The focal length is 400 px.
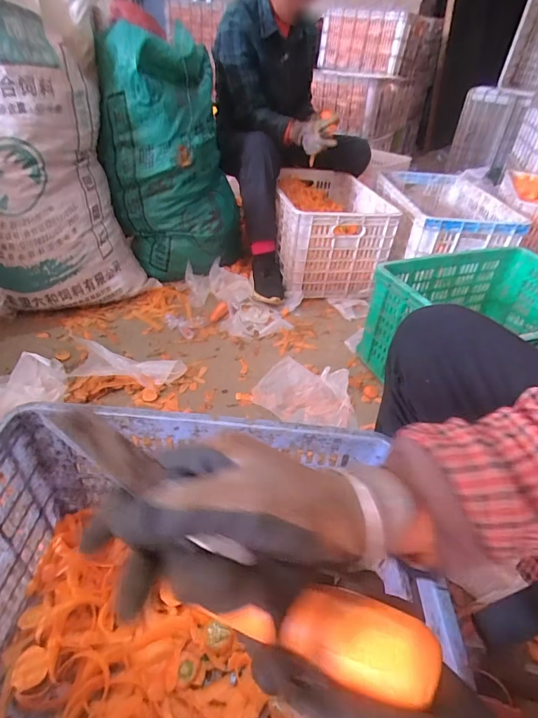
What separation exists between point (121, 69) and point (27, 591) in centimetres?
109.9

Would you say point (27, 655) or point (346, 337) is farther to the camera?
point (346, 337)

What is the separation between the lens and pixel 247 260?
4.632 ft

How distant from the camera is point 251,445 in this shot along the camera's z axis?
22.5 centimetres

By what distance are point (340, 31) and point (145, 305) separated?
2.146 m

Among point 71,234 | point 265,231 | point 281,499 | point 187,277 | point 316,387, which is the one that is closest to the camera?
point 281,499

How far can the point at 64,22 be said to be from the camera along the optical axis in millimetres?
906

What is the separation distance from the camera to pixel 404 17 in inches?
80.69

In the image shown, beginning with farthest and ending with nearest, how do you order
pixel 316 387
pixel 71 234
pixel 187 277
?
1. pixel 187 277
2. pixel 71 234
3. pixel 316 387

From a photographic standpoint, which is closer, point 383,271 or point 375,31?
point 383,271

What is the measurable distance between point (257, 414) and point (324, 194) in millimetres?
1041

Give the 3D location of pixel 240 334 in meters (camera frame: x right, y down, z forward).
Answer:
(-0.079, -0.068, 1.122)

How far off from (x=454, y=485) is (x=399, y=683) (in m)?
0.104

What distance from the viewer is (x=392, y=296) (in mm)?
915

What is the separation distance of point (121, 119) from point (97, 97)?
0.068 metres

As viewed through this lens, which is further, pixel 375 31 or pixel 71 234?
pixel 375 31

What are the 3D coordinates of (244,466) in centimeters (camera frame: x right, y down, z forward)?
(-1.3, 5.6, 21.0)

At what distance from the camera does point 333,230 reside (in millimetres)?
1175

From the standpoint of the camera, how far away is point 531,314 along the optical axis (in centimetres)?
108.6

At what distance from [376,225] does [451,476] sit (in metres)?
1.091

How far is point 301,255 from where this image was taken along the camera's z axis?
1202mm

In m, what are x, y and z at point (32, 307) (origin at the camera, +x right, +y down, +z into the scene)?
(-0.645, -0.141, 1.096)

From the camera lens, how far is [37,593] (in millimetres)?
573
